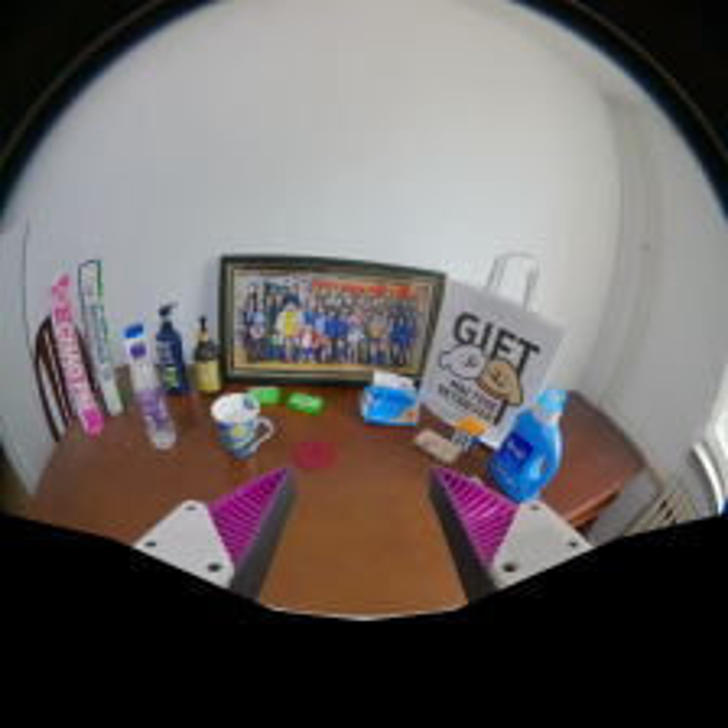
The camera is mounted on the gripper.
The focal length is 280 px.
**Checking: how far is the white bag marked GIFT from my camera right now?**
about 58.8 cm

